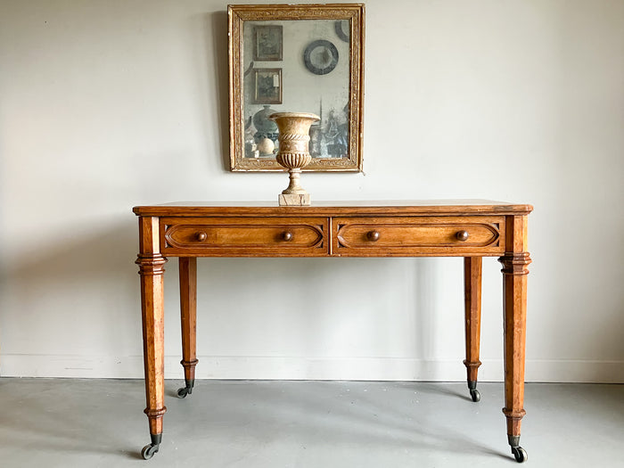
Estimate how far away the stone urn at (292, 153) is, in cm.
215.6
